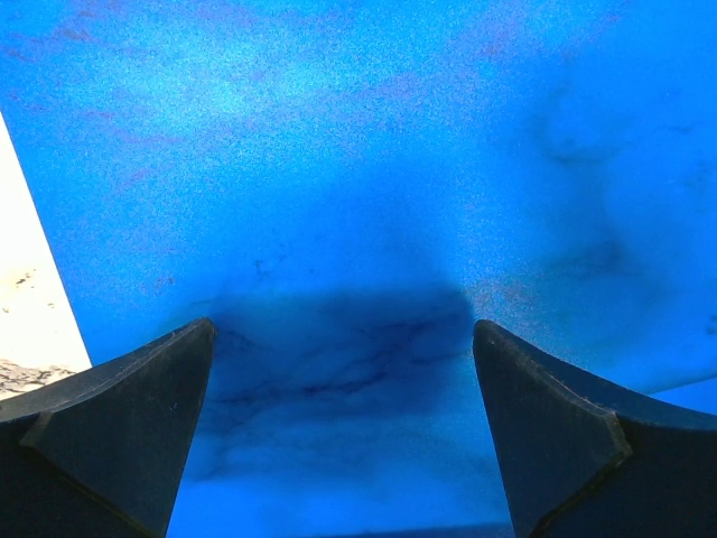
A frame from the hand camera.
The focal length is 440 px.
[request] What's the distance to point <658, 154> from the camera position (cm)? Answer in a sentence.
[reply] The camera is 15.0 cm from point <658, 154>.
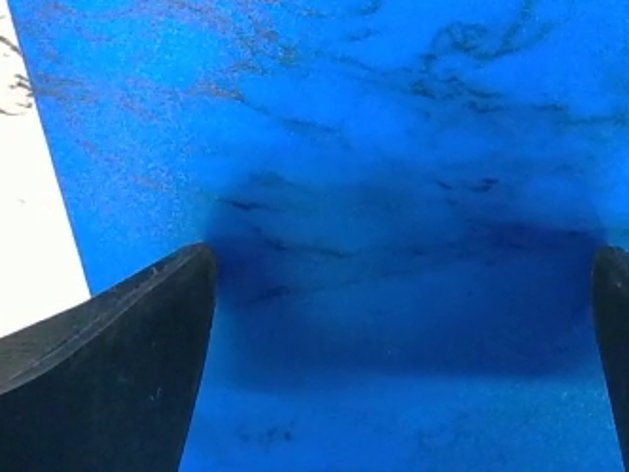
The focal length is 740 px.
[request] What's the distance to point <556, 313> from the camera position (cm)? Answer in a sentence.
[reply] The camera is 15.0 cm from point <556, 313>.
